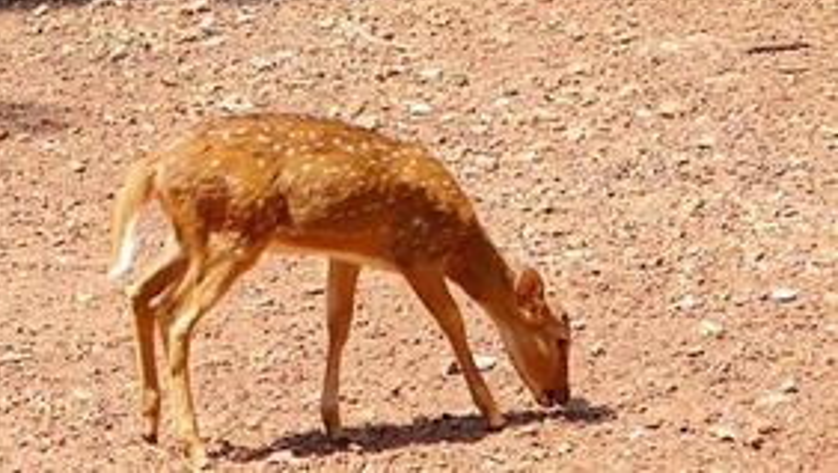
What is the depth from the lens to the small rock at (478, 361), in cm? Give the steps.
Edge pixels: (445, 368), (497, 363)
Real size across the view ~ 12.5 cm
Size in the image = sqrt((497 - 445)**2 + (368 - 363)**2) = 52 px
Focal length ~ 6090 px
Depth = focal length * real size / size in the image = 6090 * 12.5 / 52 = 1463.9 cm
